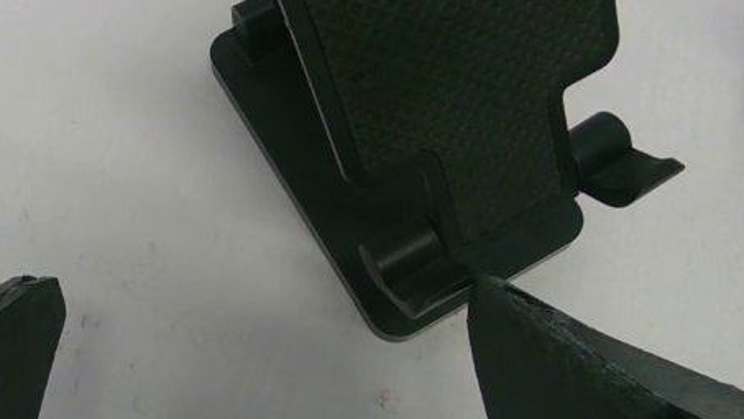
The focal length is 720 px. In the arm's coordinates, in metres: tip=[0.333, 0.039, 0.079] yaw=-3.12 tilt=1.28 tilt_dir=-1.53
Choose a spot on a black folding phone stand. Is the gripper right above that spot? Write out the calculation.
Black folding phone stand: at (432, 18)
Spot straight below the gripper: (278, 359)
Offset right in the picture ≈ 0.037 m
Offset up in the picture ≈ 0.051 m
Picture right, in the arm's axes = (cos(yaw), sin(yaw)) = (cos(-3.12), sin(-3.12)) = (-1.000, -0.022)
Picture up, in the arm's axes = (-sin(yaw), cos(yaw)) = (0.022, -1.000)
Move = offset right × picture right + offset up × picture up = 0.037 × (-1.000, -0.022) + 0.051 × (0.022, -1.000) = (-0.036, -0.052) m
New position = tip + move = (0.333, 0.039) + (-0.036, -0.052) = (0.297, -0.013) m
Length of the move = √((-0.036)² + (-0.052)²) = 0.063 m
Lined up (within 0.02 m)? 0.063 ≥ 0.02, so no
